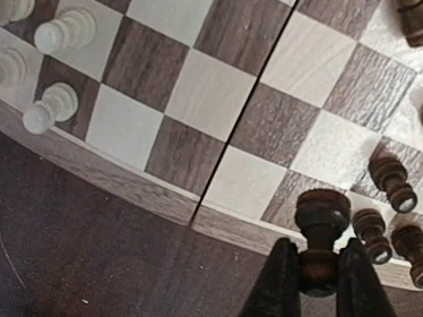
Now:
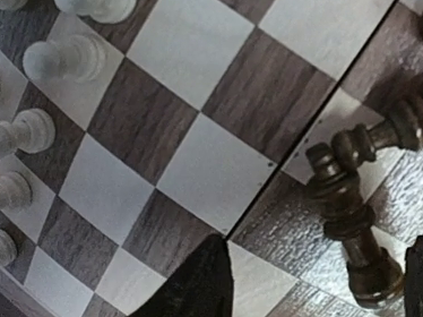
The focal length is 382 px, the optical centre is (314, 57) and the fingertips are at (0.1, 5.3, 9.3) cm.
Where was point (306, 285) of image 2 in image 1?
[364, 48]
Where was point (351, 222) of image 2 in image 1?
out of view
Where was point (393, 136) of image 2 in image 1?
out of view
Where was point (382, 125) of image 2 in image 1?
out of view
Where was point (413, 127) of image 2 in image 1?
out of view
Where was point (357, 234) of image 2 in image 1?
out of view
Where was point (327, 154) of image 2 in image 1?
out of view
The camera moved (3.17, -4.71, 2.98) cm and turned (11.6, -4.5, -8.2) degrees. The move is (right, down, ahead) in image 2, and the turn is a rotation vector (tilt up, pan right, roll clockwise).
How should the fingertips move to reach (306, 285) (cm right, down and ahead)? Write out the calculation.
Match in image 1: (364, 48)
Lens distortion: too large to triangulate
Depth by eye ≈ 11.4 cm
Right of the camera ≈ -0.3 cm
Down from the camera ≈ 7.7 cm
Offset = (right, down, depth) − fingertips = (-0.3, 7.7, 11.4) − (0.1, 5.3, 9.3) = (-0.4, 2.4, 2.1) cm
If I closed now, would that point be between the fingertips? no
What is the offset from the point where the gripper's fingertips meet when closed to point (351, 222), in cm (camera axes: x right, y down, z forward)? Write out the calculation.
Match in image 1: out of view, so can't triangulate
Depth by eye ≈ 9.9 cm
Right of the camera ≈ 1.0 cm
Down from the camera ≈ 4.6 cm
Offset = (right, down, depth) − fingertips = (1.0, 4.6, 9.9) − (0.1, 5.3, 9.3) = (0.9, -0.7, 0.6) cm
If I closed now, would that point be between the fingertips? maybe
